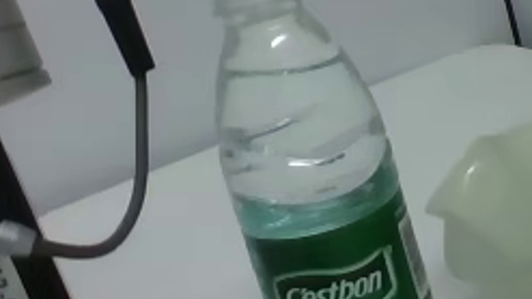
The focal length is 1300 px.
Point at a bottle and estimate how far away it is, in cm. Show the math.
Location: (330, 214)
Edges: (236, 210), (394, 161)
Apparent span = sqrt((394 - 236)^2 + (210 - 161)^2) = 165 px
True span ≈ 5.8 cm
Depth = focal length * true span / apparent span = 1300 * 5.8 / 165 = 45.7 cm
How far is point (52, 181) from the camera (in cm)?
84.5
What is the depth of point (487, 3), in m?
0.946
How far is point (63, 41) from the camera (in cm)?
83.1
